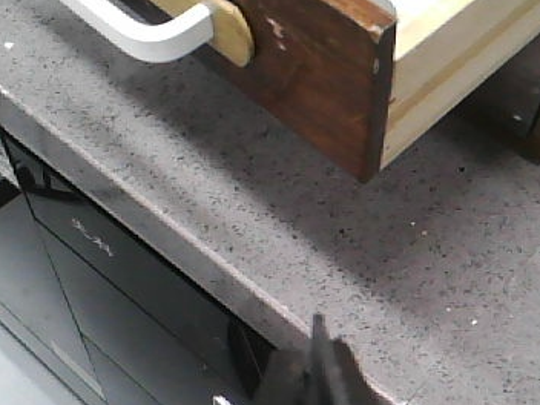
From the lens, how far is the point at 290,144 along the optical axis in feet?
1.449

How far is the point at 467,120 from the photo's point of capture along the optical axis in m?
0.454

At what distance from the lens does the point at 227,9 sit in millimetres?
274

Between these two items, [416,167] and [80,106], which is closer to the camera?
[416,167]

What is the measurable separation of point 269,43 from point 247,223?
0.153 meters

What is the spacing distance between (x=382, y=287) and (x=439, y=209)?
61 mm

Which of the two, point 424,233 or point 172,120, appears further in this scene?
point 172,120

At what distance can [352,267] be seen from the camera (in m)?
0.391

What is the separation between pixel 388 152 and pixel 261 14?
0.230ft

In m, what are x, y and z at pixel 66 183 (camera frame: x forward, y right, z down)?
(0.539, -0.143, -0.014)

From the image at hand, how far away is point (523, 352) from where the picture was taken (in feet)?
1.189

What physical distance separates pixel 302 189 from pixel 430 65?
0.168 metres

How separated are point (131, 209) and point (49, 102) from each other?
87 millimetres

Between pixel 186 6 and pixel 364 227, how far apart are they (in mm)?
166

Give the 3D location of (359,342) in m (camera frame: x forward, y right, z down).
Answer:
(0.366, 0.044, 0.068)

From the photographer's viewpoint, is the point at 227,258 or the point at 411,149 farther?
the point at 411,149

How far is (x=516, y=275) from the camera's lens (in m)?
0.389

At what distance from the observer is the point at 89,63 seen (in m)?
0.483

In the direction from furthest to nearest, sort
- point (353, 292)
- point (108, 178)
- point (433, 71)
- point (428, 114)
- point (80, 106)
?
point (80, 106) → point (108, 178) → point (353, 292) → point (428, 114) → point (433, 71)

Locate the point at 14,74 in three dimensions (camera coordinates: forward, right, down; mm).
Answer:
(477, -158, -79)

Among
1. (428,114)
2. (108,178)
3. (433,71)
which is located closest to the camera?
(433,71)

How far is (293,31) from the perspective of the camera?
25.5 centimetres

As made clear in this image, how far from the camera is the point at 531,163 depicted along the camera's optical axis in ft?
1.426
